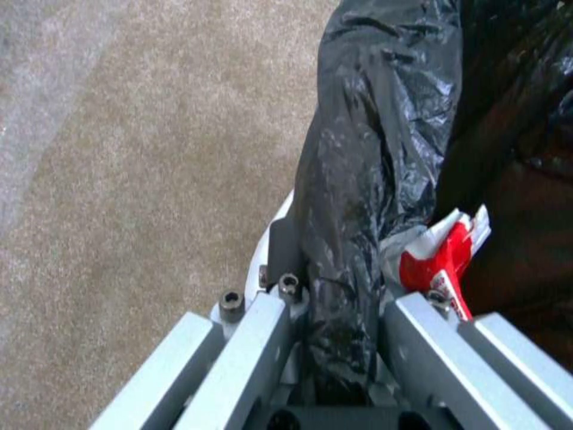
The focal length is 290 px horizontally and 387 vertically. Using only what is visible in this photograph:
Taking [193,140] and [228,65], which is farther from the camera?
[228,65]

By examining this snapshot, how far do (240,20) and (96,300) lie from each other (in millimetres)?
358

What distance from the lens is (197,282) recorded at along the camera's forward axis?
1.157 ft

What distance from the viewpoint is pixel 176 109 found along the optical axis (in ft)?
1.288

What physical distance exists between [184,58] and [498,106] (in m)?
0.381

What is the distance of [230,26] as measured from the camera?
17.69 inches

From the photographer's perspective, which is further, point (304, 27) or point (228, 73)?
point (304, 27)

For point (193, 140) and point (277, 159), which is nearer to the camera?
point (193, 140)

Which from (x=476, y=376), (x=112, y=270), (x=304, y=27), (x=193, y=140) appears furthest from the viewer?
(x=304, y=27)

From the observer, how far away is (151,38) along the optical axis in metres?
0.404

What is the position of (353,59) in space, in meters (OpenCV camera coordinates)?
(0.023, -0.039, 0.099)

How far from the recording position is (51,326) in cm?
29.8

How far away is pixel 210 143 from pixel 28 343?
0.837 feet

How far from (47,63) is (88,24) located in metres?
0.064

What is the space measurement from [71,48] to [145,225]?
7.74 inches

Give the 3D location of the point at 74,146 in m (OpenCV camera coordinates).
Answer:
(-0.250, -0.059, 0.341)

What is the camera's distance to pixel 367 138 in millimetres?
91

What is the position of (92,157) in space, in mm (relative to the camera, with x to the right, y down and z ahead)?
(-231, -49, 345)

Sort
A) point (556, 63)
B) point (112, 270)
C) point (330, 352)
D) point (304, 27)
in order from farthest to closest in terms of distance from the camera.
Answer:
point (304, 27) → point (112, 270) → point (556, 63) → point (330, 352)

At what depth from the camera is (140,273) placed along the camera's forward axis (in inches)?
13.18

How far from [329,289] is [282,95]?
397mm

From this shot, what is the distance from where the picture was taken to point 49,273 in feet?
1.006

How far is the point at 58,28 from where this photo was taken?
0.365 metres
